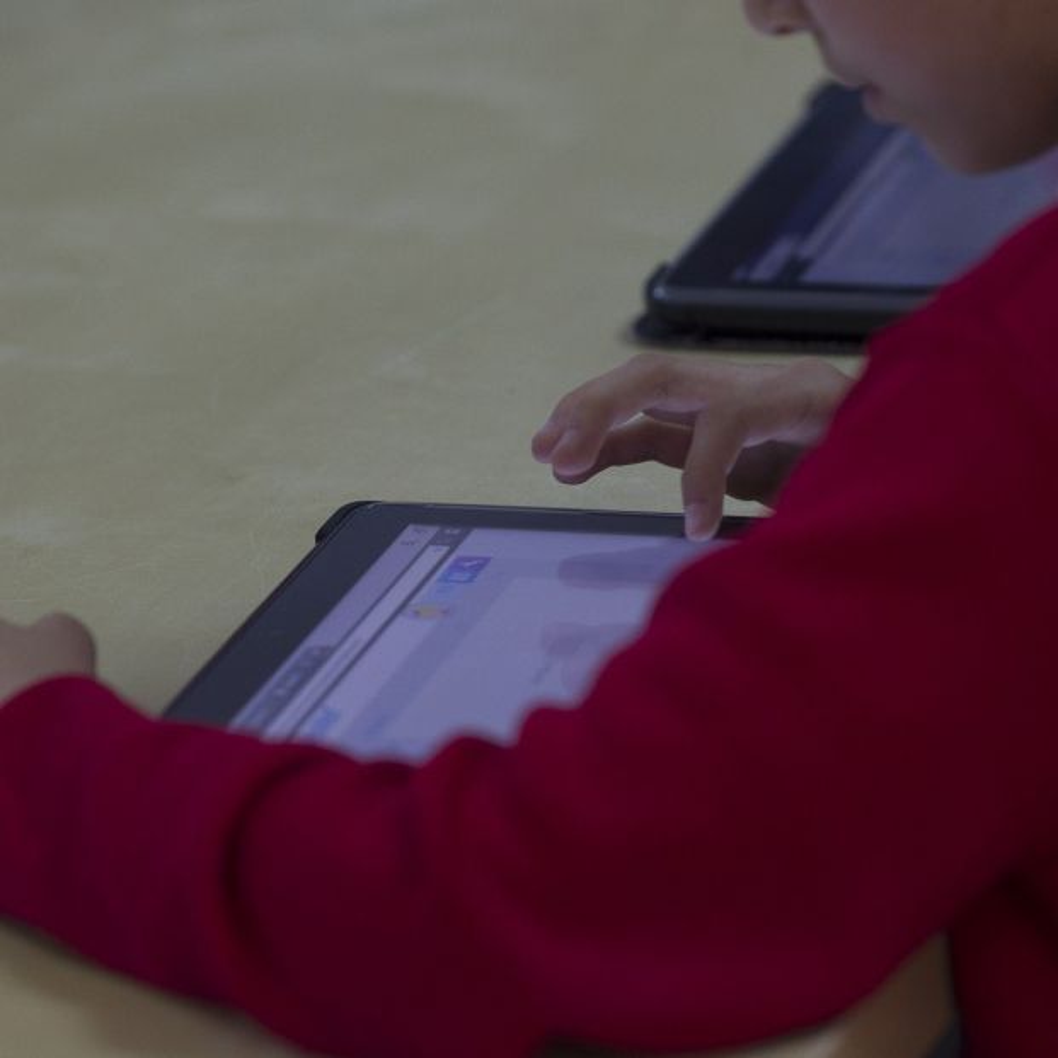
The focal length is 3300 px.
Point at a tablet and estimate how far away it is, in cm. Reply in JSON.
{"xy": [438, 626], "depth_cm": 108.4}
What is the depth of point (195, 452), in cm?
134.1
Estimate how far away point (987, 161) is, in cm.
104.2
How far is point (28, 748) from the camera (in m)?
1.01
